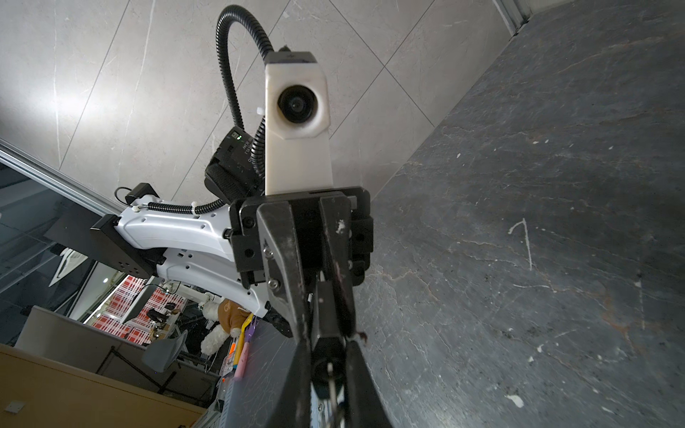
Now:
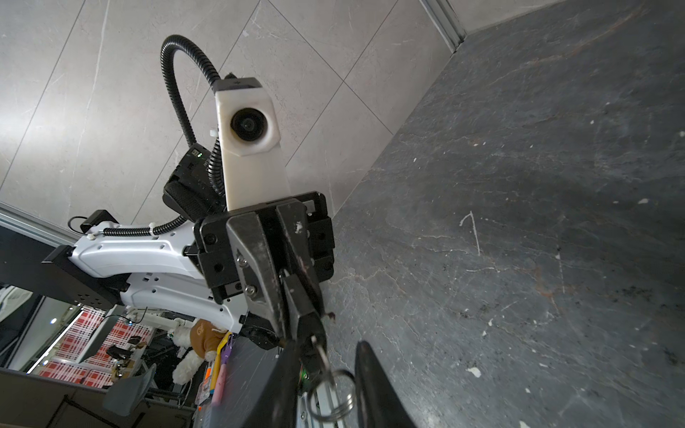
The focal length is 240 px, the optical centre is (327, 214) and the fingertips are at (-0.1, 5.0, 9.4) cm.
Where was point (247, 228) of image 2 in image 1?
[278, 218]
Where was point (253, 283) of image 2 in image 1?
[277, 278]
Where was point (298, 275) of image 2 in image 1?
[333, 282]
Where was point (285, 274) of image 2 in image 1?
[320, 277]
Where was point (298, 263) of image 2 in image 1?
[334, 269]
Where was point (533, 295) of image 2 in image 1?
[599, 326]
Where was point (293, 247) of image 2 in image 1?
[331, 248]
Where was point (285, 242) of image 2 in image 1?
[323, 242]
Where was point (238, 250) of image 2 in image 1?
[265, 240]
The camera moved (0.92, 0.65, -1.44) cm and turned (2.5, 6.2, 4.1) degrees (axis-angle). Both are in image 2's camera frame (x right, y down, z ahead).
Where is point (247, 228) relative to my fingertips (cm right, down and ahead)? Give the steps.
Same point in image 1: (278, 218)
Lens distortion: small, but non-square pixels can throw off triangulation
Depth by eye ≈ 14.7 cm
Right of the camera = (x - centre x) * depth / focal length = (247 - 327) * 14.7 / 240 = -4.9 cm
Down from the camera = (y - centre y) * depth / focal length = (228 - 214) * 14.7 / 240 = 0.9 cm
Offset = (right, down, depth) - fingertips = (-4.9, 0.9, 14.7) - (-0.1, 5.0, 9.4) = (-4.8, -4.1, 5.3) cm
Between the fingers? no
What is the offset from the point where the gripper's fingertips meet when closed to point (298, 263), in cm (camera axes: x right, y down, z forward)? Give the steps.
Same point in image 1: (334, 269)
Lens distortion: small
Corrected for the turn = (334, 269) rotated by (-2.5, -6.2, -4.1) degrees = (312, 281)
Disparity in y = 281 - 263 = 18 px
Pixels from centre = 281 - 214 = 67 px
Depth = (focal length * move down - pixels from centre * move ahead) / disparity = (240 * 0.65 - 67 * (-1.44)) / 18 = (156 - (-96.48)) / 18 = 252.48 / 18 = 14.0 cm
Right of the camera ≈ -1.7 cm
Down from the camera ≈ 2.7 cm
Offset = (right, down, depth) - fingertips = (-1.7, 2.7, 14.0) - (-0.1, 5.0, 9.4) = (-1.6, -2.3, 4.6) cm
Between the fingers? no
